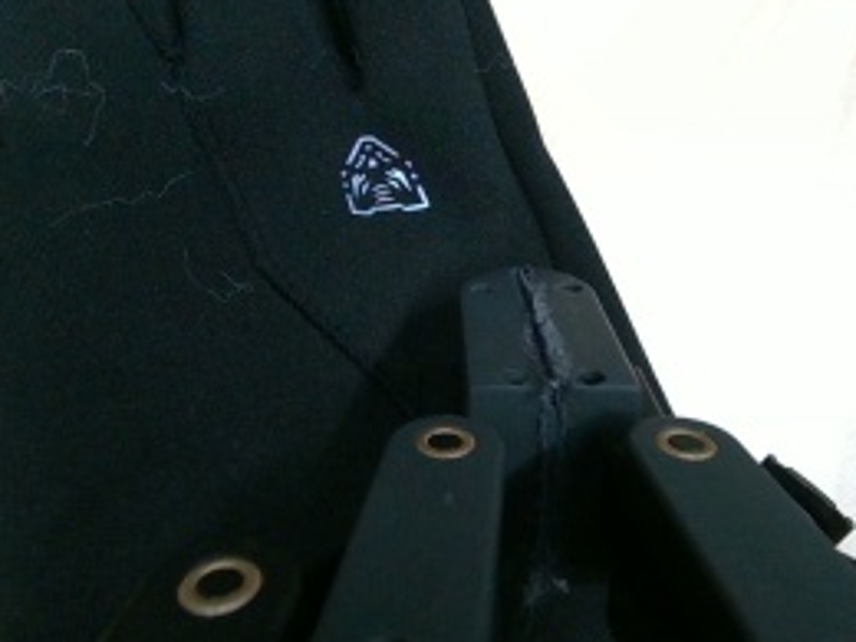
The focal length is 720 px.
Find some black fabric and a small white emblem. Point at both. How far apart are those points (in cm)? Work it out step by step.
Black fabric: at (182, 130), depth ~ 11.0 cm
Small white emblem: at (383, 186), depth ~ 11.6 cm
Difference across the image ~ 3.2 cm
Depth difference = 11.6 - 11.0 = 0.6 cm
Total distance = sqrt(difference across the image**2 + depth difference**2) = sqrt(3.2**2 + 0.6**2) = 3.3 cm
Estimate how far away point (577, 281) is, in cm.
9.9
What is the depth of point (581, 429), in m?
0.080
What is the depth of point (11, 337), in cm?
8.9
